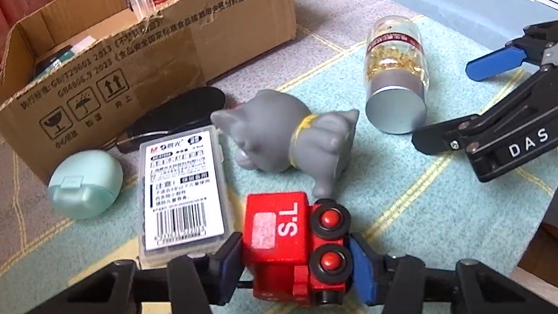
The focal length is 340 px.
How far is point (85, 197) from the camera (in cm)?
17.6
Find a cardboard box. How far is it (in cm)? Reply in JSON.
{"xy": [205, 32], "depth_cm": 22.7}
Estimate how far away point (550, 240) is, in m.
0.626
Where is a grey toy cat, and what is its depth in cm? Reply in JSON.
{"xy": [274, 131], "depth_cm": 17.5}
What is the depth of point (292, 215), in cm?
14.4
